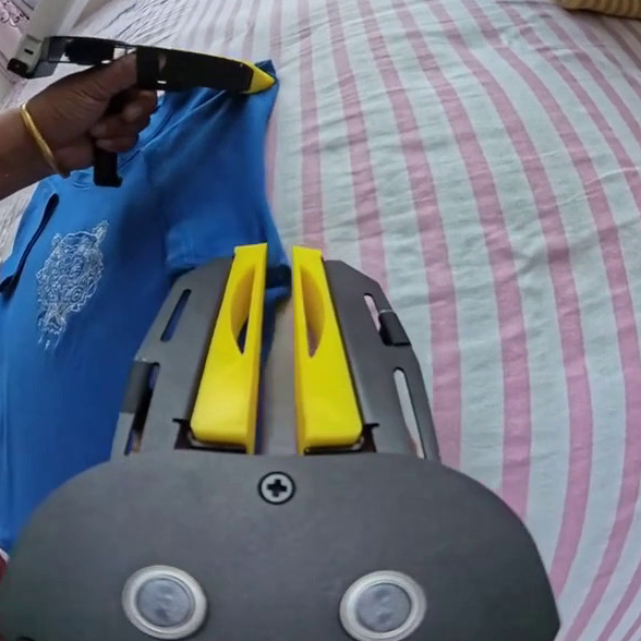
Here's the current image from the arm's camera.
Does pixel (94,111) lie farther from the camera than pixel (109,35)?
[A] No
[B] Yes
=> A
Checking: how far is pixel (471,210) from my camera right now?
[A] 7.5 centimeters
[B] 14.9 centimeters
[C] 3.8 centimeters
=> B
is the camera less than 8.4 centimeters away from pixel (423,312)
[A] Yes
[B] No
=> B
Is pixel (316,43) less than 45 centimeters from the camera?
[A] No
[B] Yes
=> B
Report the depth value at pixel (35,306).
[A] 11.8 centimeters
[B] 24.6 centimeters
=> B
